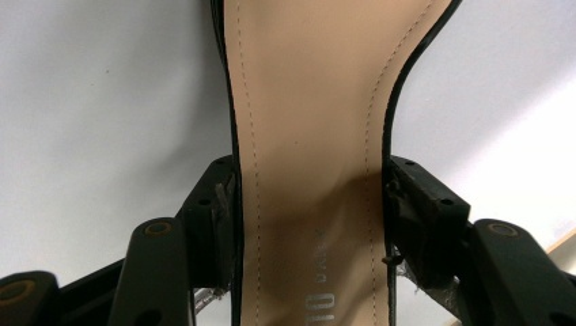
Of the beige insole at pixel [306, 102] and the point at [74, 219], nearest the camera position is the beige insole at pixel [306, 102].
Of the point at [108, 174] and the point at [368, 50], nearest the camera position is the point at [368, 50].
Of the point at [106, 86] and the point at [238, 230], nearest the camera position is the point at [238, 230].
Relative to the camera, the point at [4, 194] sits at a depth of 11.6 centimeters.
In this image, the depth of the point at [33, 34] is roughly 10.0 centimeters.
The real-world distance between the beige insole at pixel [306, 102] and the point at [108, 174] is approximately 8.8 centimeters.
